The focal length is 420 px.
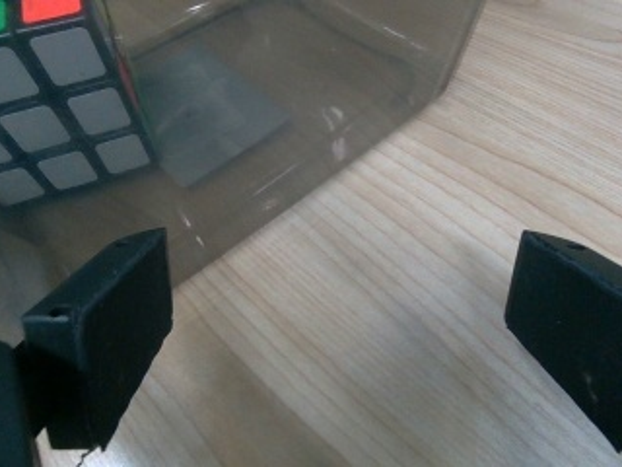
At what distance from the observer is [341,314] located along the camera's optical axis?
0.123 metres

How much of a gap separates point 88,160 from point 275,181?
62 mm

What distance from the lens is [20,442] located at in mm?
45

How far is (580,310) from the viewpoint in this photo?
0.252ft

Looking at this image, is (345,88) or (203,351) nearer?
(203,351)

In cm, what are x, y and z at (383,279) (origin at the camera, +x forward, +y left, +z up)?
(12.9, -2.2, -1.4)

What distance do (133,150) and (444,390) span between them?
0.392 ft

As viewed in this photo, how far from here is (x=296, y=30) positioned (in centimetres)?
20.2

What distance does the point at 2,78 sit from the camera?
104mm

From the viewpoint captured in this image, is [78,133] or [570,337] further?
[78,133]

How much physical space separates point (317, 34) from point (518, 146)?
10.5 cm

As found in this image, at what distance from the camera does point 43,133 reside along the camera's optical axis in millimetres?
120

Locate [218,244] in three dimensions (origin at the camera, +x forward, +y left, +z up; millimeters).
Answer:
(137, 30, -3)

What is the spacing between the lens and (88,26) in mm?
103

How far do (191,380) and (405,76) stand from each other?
14.5cm

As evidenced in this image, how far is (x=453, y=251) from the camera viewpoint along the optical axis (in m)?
0.134

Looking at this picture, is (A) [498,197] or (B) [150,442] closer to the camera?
(B) [150,442]
